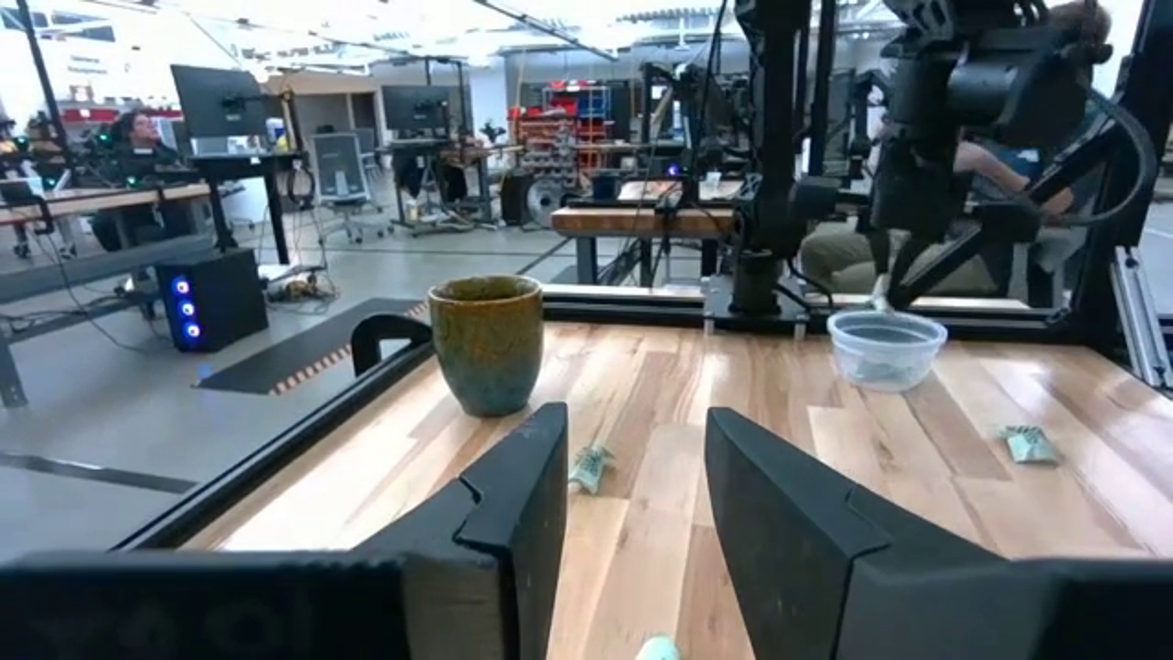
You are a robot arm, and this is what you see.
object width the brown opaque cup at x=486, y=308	9 centimetres
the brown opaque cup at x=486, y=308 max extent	13 centimetres
